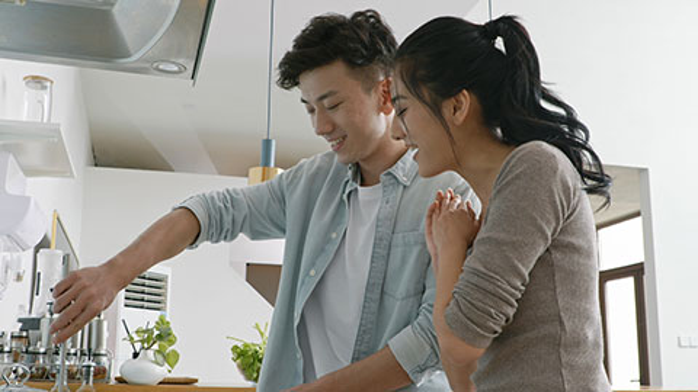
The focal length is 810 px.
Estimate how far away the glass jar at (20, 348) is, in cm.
205.1
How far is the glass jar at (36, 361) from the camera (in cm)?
211.5
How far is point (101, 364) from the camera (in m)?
2.541
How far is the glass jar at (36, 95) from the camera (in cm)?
259.7
